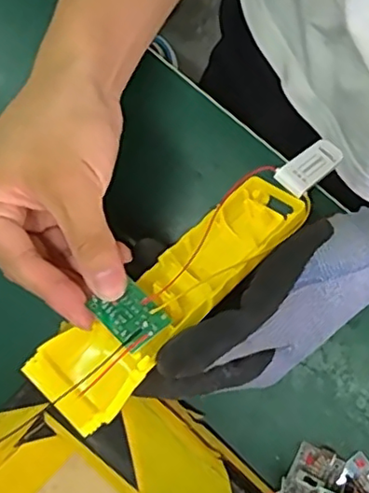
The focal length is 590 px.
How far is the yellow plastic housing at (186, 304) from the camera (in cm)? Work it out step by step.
Endpoints: (55, 406), (276, 185)
True size ≈ 16.4 cm
Apparent size = sqrt((276 - 55)^2 + (406 - 185)^2) = 313 px
Distance from the camera = focal length * true size / apparent size = 590 * 16.4 / 313 = 30.9 cm
